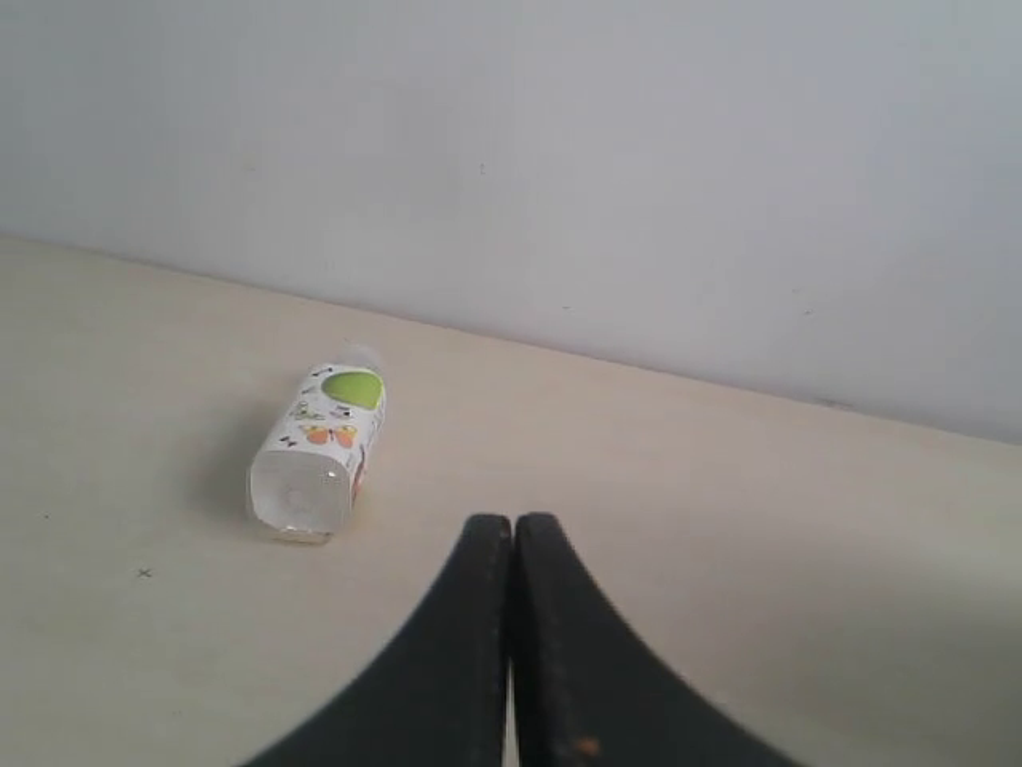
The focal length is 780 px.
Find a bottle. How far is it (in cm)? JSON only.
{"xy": [307, 472], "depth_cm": 47.8}
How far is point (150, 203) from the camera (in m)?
0.811
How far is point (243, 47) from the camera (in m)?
0.701
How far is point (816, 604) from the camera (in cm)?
49.6
